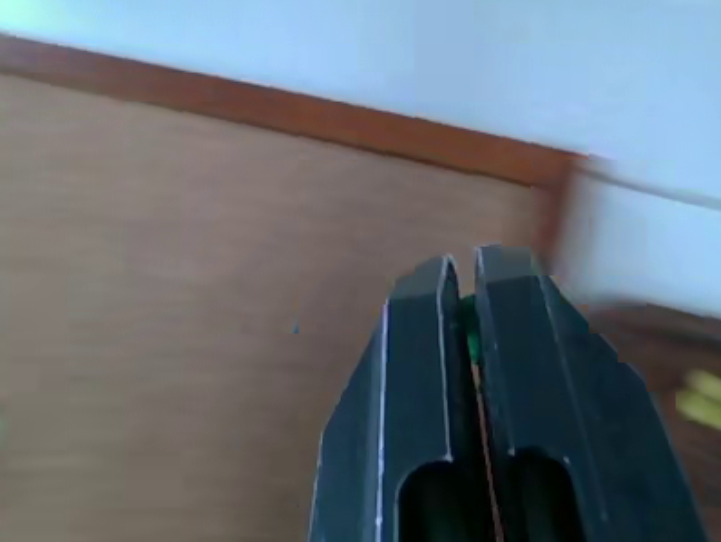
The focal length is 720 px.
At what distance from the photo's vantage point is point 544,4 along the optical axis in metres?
0.272

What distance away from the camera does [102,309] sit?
0.209 meters

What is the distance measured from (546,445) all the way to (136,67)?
0.234m

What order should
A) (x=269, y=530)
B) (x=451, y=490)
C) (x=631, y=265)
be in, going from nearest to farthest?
(x=451, y=490) < (x=269, y=530) < (x=631, y=265)

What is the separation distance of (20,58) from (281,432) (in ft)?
0.571

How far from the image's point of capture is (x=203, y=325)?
0.668 feet

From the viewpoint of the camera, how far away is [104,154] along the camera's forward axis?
0.237 m

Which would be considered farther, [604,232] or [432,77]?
[432,77]

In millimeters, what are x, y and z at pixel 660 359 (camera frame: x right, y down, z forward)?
(80, 24, 185)

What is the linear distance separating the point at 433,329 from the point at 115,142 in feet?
0.626

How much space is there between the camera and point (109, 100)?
25.0 centimetres

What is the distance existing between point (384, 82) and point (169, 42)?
84 millimetres

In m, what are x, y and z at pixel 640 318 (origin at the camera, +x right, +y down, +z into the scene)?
(0.078, 0.013, 0.195)

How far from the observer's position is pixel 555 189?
22.0cm

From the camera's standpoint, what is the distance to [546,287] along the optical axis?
0.263 feet

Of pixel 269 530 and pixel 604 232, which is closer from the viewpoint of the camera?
pixel 269 530

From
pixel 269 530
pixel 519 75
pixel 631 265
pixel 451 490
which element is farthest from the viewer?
pixel 519 75

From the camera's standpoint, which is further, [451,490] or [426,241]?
[426,241]

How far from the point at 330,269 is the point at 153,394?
2.33 inches

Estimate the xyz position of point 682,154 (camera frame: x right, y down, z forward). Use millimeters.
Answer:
(108, -39, 231)

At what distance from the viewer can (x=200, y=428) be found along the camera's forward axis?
18.9cm

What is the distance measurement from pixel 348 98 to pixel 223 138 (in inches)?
1.79

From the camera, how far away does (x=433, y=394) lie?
0.071m
